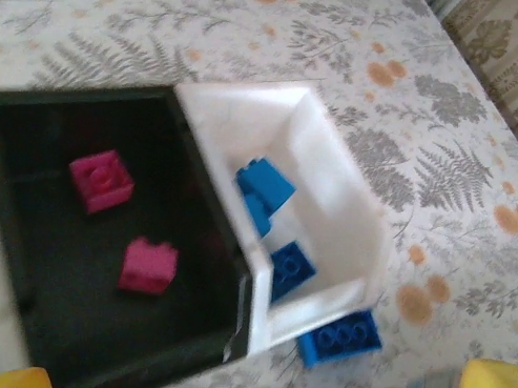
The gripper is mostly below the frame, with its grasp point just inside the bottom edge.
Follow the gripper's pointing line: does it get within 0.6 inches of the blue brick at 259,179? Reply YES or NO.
NO
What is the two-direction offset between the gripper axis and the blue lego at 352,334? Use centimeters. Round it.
Aligning the claw with the blue lego at 352,334 in the end effector's frame takes 8 centimeters to the right and 13 centimeters down.
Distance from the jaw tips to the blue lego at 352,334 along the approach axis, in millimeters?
That'd be 179 millimeters.
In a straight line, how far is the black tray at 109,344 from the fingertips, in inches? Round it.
Approximately 8 inches.
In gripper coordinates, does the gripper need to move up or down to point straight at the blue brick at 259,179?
In the end effector's frame, pointing straight at the blue brick at 259,179 requires the gripper to move down.
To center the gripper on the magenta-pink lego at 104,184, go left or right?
Should be left.
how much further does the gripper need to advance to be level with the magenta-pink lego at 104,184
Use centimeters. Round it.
That'd be 20 centimeters.
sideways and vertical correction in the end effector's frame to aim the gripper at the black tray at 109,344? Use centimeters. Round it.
It's 9 centimeters to the left and 10 centimeters down in the gripper's frame.
